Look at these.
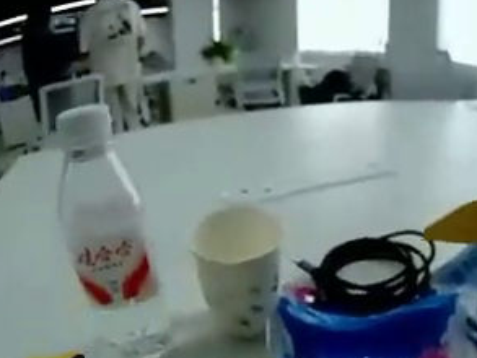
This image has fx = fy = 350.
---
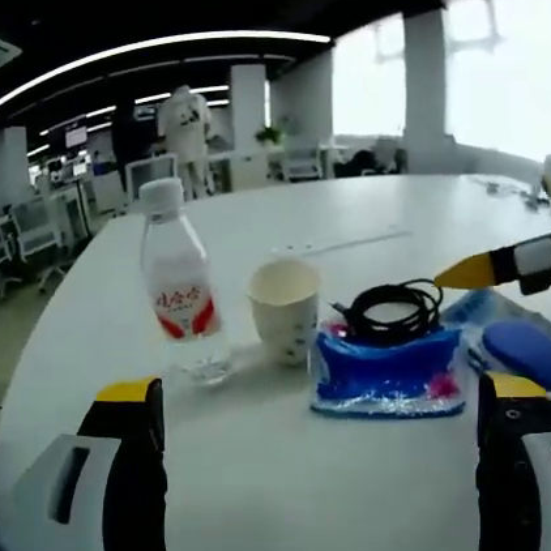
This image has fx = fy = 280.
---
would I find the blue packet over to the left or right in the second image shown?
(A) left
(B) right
(B)
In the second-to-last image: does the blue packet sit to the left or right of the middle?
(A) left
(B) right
(B)
